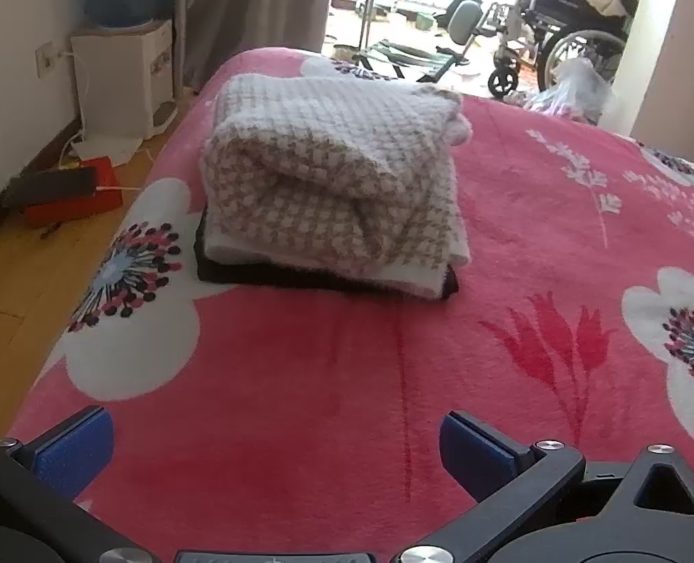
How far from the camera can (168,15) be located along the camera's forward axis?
133.6 cm

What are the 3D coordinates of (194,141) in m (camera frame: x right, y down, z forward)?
(-0.161, -0.153, 0.521)

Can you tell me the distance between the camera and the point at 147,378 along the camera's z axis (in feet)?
1.04

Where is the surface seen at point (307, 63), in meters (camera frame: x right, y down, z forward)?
(-0.050, -0.320, 0.702)

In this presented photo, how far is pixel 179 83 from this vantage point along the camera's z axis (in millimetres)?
1533

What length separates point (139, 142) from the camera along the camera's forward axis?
139.7 centimetres

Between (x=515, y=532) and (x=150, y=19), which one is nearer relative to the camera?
(x=515, y=532)

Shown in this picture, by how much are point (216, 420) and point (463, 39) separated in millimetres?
2204

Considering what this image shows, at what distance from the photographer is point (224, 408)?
12.22 inches

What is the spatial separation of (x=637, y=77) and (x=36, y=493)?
82.43 inches

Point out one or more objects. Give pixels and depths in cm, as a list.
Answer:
- bed (342, 377): 34.3 cm
- wheelchair (573, 23): 183.2 cm

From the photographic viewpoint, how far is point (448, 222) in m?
0.39

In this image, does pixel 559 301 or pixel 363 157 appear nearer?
pixel 363 157

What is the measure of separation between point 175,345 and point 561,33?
2.18 m

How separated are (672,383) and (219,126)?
0.44 metres

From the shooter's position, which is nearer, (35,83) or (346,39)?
(35,83)

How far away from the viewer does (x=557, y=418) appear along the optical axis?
34.4 centimetres

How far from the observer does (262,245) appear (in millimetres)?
380
